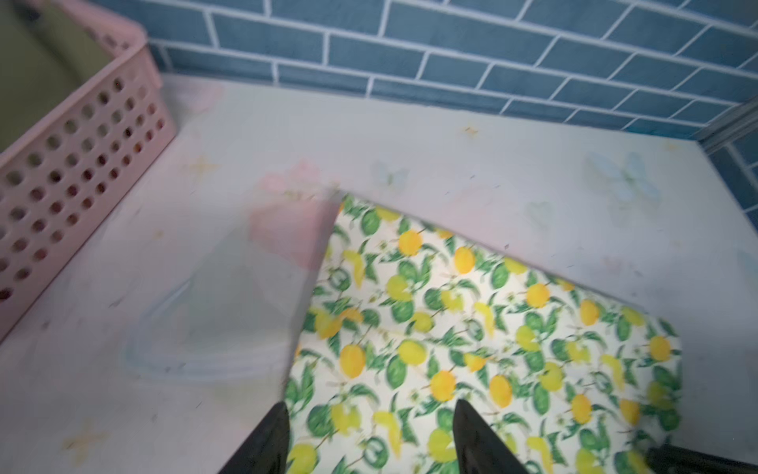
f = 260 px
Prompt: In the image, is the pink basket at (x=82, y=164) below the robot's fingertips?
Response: no

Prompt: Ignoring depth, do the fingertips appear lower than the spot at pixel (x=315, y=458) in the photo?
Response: no

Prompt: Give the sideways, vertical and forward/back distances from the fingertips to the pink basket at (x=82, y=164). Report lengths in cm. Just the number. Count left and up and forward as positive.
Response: 20.7, 5.7, 14.2

